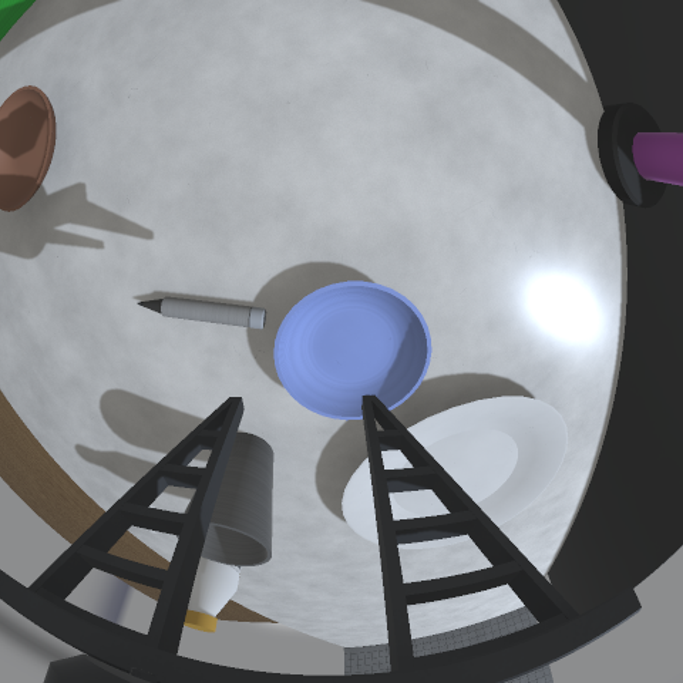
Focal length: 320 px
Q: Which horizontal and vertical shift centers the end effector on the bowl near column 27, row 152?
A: Move the gripper 23.9 cm left and 13.9 cm up.
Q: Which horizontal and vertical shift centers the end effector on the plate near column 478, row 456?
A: Move the gripper 16.1 cm right and 16.1 cm down.
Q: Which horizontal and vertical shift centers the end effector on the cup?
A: Move the gripper 4.9 cm left and 12.3 cm down.
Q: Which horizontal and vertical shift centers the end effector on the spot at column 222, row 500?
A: Move the gripper 6.2 cm left and 11.9 cm down.
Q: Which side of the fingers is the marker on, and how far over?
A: Should be 7.1 cm left.
